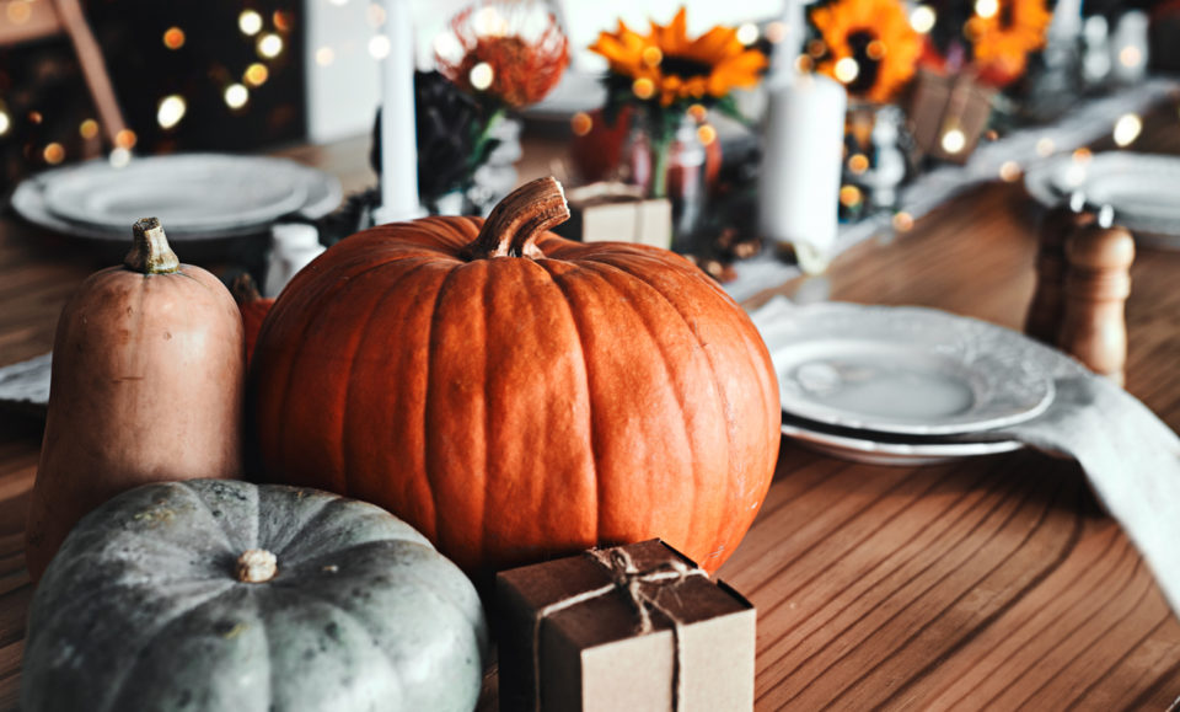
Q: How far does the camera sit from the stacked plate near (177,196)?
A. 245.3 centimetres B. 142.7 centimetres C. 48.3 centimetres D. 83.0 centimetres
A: B.
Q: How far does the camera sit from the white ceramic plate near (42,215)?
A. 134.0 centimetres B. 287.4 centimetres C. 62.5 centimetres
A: A.
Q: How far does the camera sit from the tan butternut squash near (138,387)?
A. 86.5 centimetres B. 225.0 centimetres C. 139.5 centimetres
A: A.
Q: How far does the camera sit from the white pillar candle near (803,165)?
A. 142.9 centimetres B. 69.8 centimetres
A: A.
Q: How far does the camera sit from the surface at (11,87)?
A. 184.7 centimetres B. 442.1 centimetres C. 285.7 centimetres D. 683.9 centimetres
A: A.
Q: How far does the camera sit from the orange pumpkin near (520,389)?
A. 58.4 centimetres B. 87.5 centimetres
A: B.
